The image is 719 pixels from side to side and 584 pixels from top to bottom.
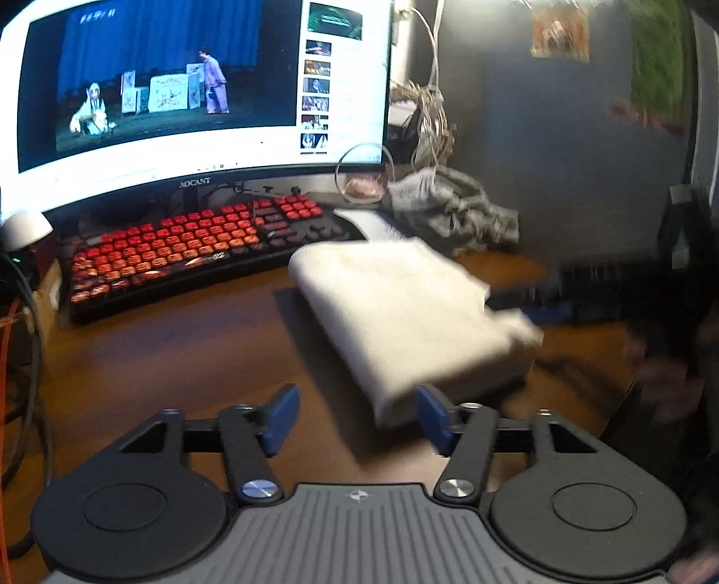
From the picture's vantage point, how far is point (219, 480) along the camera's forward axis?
0.520 ft

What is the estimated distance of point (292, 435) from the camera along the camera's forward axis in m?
0.194

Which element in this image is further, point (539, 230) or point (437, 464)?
point (539, 230)

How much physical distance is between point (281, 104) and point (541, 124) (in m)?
0.383

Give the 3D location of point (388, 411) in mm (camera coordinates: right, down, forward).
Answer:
(16, 56, 186)

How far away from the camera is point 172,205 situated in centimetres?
40.8

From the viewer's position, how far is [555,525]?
4.3cm

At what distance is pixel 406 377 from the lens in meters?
0.185

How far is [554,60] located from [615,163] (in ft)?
0.597

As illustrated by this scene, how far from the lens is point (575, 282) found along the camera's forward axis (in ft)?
0.579

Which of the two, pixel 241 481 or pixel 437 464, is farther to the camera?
pixel 437 464

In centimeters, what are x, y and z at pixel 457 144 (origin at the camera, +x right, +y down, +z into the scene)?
(17.7, -31.0, 53.6)

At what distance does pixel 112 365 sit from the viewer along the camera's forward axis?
220 millimetres

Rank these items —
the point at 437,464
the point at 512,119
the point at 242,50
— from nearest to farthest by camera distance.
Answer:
the point at 437,464
the point at 242,50
the point at 512,119

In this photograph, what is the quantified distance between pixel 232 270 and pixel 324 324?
0.155 m

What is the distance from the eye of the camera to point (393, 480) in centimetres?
17.2

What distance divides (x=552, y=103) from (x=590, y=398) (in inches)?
16.37

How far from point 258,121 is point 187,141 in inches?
3.94

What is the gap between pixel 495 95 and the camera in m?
0.436

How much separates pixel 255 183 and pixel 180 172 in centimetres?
17.0

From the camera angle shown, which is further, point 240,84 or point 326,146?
point 326,146

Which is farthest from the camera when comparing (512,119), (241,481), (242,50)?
(512,119)

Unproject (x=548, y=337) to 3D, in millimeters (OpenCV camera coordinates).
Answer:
(193, 24, 306)
